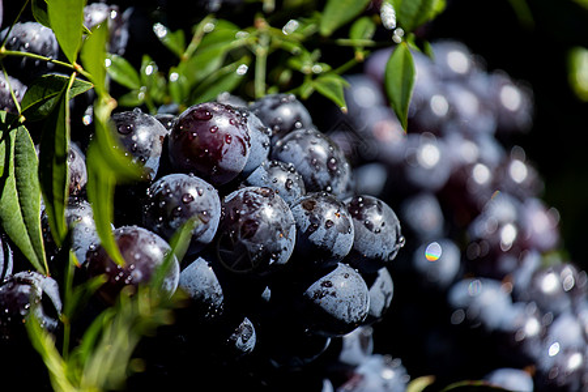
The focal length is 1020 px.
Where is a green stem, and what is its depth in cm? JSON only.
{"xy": [260, 64], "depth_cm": 30.9}
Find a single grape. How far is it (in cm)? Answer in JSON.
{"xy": [211, 141], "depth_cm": 25.0}
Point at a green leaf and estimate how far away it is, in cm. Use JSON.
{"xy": [56, 166], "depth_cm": 22.5}
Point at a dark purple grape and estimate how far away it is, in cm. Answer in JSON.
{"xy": [135, 265], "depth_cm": 24.0}
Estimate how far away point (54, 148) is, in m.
0.226
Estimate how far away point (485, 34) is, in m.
0.385
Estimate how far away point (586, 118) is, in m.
0.393
